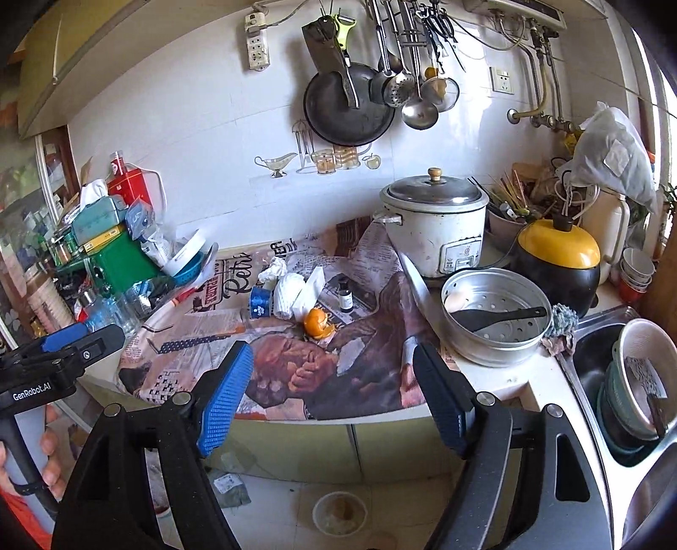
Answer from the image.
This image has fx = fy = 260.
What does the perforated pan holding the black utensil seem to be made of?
Metal

Estimate how far the blue can at (259, 303) lies from the orange peel at (317, 324) in the physical scene. Report lengths in centimetres. Just the number.
14.9

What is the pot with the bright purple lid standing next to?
The dark pot's lid is yellow, not purple, and it stands near the sink.

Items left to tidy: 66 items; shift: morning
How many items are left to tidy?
66 items

I need to know: is the black spatula at (478, 319) nearer the camera than the blue can at (259, 303) is? Reply YES or NO.
YES

From this vantage point, how far off is the point at (247, 262), in centimetres? Just the number.
83.1

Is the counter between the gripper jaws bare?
No, it's covered with printed paper.

Can you tell how far the crumpled tissue at (273, 269) is from the camera, in centimetres? Just the number.
68.2

